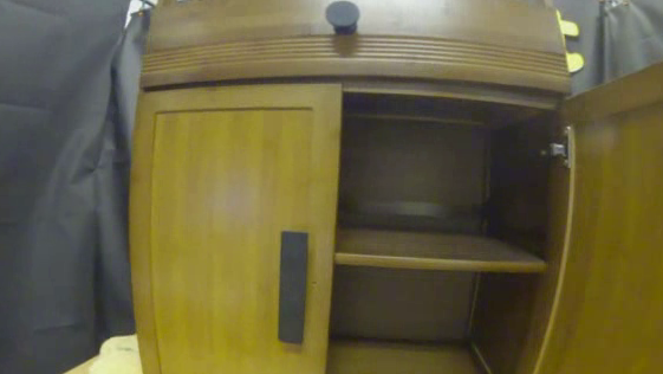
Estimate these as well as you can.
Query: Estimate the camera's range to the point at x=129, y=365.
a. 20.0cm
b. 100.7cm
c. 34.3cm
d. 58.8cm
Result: d. 58.8cm
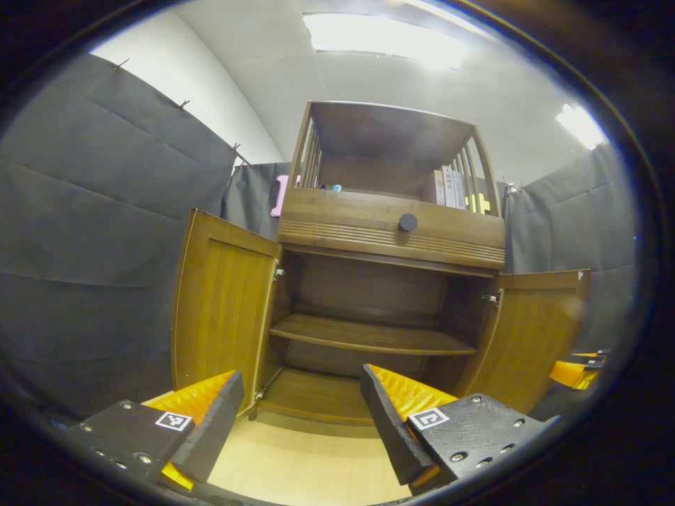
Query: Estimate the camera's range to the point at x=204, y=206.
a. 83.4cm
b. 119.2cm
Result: b. 119.2cm
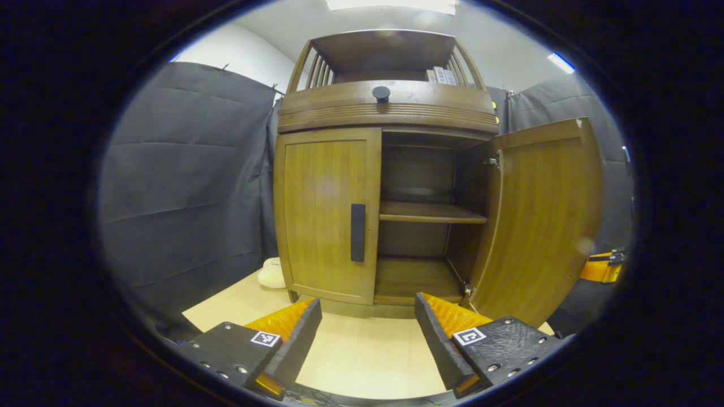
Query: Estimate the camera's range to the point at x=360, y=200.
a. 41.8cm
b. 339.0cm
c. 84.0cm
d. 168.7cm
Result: a. 41.8cm
